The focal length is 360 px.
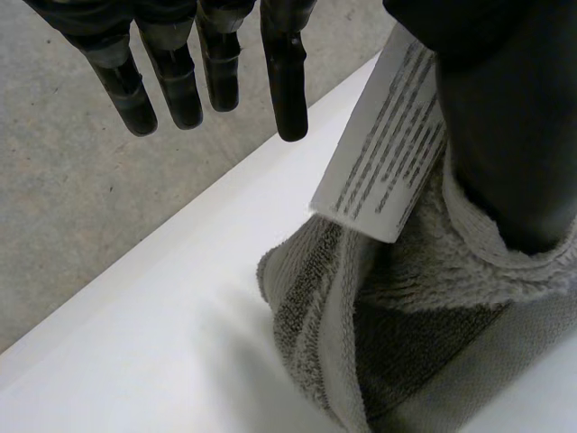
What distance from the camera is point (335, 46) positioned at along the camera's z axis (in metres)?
0.78

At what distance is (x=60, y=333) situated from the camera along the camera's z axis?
0.50 metres

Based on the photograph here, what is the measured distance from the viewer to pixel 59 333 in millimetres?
502

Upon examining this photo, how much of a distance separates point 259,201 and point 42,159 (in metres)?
0.34

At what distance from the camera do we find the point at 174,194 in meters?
0.64

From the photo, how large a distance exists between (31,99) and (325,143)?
1.447ft

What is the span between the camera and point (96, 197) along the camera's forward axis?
22.60 inches

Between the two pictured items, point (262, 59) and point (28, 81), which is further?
point (262, 59)

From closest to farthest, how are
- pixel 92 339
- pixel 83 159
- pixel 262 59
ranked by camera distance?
pixel 92 339 < pixel 83 159 < pixel 262 59

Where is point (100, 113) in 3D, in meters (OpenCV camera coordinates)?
(-0.302, -0.170, 0.562)

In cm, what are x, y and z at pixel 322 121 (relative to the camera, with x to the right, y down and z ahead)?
(6.0, -17.9, 64.7)

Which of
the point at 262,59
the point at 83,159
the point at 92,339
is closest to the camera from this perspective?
the point at 92,339

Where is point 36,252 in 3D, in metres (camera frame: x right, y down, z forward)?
(-0.390, 0.050, 0.541)

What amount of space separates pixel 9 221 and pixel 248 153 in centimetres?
40.3

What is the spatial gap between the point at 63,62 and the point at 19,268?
319 mm

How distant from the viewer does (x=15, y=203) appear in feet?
1.71

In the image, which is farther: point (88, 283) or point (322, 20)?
point (322, 20)

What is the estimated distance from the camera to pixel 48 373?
1.442ft

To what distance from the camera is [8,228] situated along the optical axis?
1.707 ft

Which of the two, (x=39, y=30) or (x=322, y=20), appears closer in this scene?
(x=39, y=30)

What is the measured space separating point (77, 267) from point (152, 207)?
0.15 m

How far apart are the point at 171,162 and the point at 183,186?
1.83 inches

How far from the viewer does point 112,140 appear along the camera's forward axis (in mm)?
575
